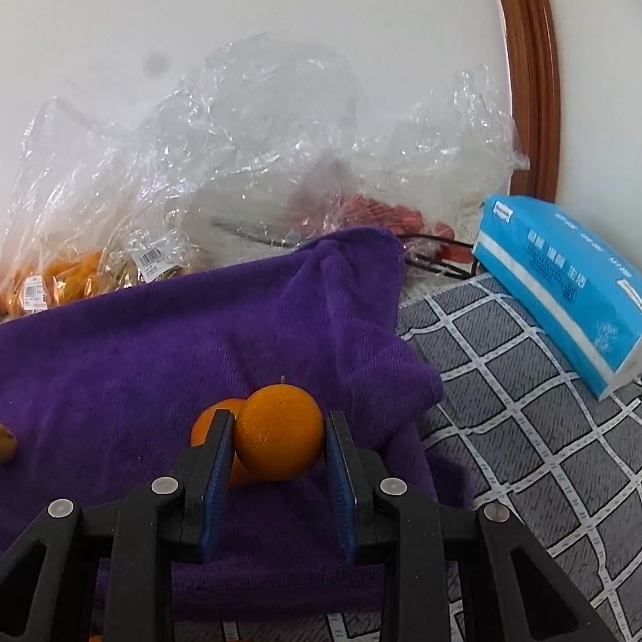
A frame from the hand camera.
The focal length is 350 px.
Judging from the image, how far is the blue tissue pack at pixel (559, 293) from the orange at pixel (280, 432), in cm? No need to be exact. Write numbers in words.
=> nineteen centimetres
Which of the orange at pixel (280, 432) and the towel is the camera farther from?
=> the towel
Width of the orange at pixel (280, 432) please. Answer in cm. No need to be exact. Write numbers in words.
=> three centimetres
